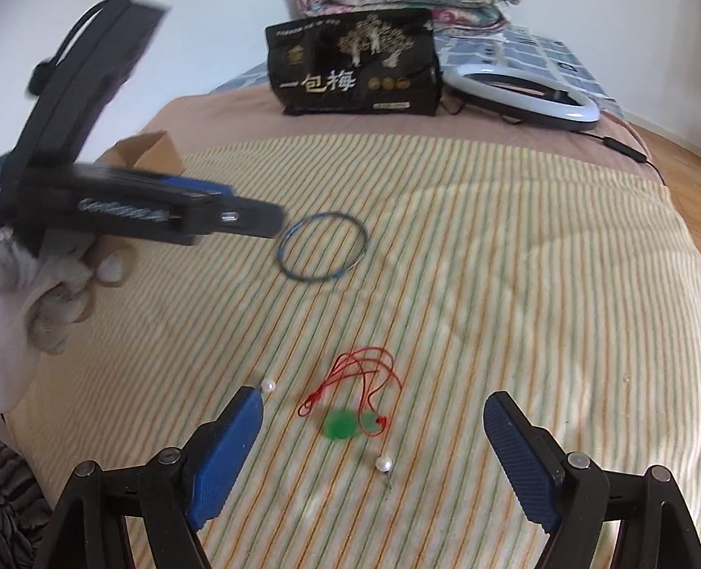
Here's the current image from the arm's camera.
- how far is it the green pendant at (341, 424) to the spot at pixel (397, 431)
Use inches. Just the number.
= 1.2
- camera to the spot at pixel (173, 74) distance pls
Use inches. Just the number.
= 24.3
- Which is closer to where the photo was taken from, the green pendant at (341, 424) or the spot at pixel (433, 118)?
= green pendant at (341, 424)
